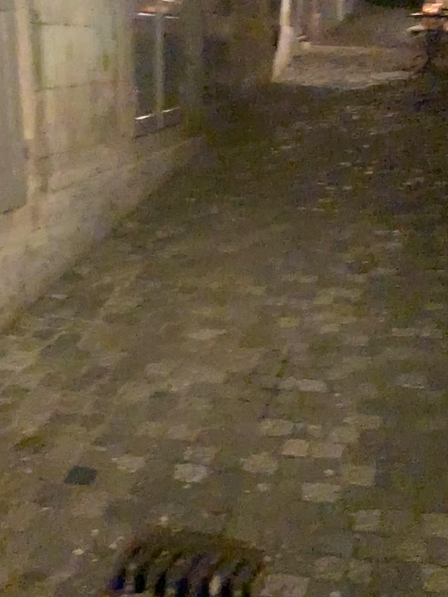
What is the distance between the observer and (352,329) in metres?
3.46

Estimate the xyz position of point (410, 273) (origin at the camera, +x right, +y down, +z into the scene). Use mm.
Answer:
(887, -117, 4008)

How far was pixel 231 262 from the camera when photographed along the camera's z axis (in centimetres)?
422

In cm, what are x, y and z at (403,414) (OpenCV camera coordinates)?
(59, 39, 279)

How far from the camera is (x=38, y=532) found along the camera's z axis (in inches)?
87.7

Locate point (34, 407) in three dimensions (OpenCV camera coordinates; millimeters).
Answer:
(-652, 375, 2838)

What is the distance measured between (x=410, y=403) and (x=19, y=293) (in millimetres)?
1758

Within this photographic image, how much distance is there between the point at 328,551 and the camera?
216 centimetres

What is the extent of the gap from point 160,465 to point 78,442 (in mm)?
293

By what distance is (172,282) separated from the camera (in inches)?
156

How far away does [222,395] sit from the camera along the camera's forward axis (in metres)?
2.96

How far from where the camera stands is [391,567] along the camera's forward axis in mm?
2092

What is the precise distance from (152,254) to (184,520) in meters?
2.17

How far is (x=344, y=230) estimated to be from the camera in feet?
15.3

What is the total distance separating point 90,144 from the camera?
4420mm
